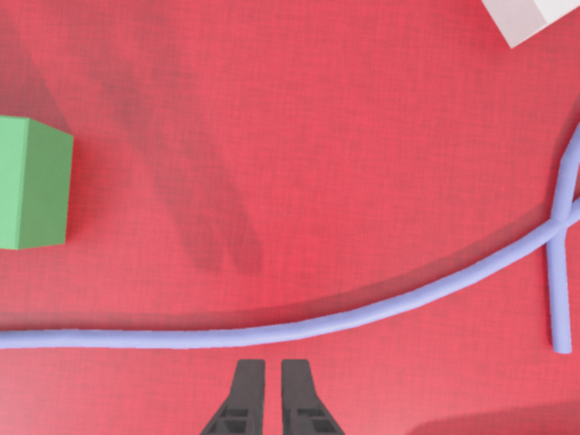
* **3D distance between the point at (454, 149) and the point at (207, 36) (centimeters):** 11
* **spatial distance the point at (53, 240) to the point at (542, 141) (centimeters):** 20
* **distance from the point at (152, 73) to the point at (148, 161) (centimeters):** 4
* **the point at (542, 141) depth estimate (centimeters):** 19
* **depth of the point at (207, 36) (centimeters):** 18
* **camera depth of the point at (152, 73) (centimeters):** 18
